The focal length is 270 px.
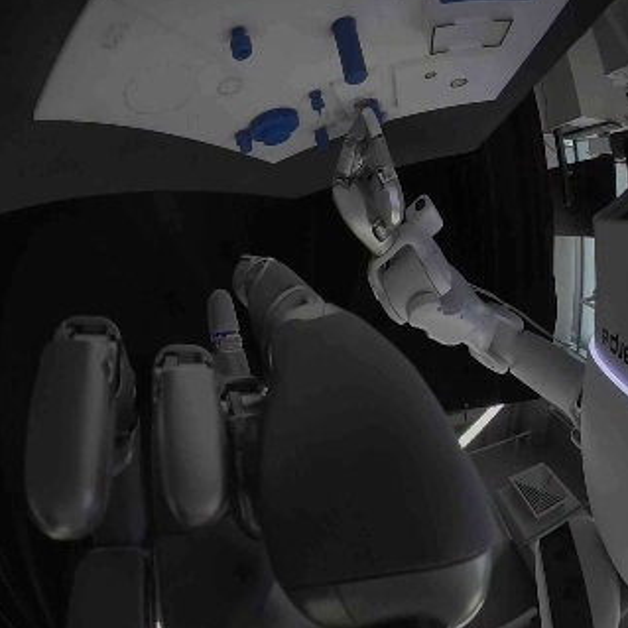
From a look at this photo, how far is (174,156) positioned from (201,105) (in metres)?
0.11

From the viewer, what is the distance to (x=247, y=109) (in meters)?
0.25

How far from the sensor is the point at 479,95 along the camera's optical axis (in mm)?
289

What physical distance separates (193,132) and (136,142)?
0.07m

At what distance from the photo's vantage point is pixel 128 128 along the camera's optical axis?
0.20 metres

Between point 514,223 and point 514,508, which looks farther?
point 514,508

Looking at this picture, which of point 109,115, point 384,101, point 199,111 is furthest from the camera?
point 384,101

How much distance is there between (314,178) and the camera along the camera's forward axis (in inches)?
25.86

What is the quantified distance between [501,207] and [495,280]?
0.31 meters

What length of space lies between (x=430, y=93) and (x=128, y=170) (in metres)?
0.39

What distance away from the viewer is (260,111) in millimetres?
266

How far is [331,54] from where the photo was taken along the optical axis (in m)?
0.19

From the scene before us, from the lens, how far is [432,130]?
0.46 meters

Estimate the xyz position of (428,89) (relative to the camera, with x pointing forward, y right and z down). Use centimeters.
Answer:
(27.2, 14.3, -22.3)

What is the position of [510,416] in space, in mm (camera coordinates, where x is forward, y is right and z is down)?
(2312, 2122, 810)

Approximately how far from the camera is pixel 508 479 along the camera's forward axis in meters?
2.05

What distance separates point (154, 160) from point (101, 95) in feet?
0.52

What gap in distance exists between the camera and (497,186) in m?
1.17

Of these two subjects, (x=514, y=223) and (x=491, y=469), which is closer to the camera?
(x=514, y=223)

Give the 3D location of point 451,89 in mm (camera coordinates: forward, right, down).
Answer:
(271, 176, -229)

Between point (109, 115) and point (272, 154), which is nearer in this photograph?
point (109, 115)

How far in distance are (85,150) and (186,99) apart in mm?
115

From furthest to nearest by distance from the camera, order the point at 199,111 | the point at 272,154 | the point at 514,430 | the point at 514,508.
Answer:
the point at 514,430, the point at 514,508, the point at 272,154, the point at 199,111
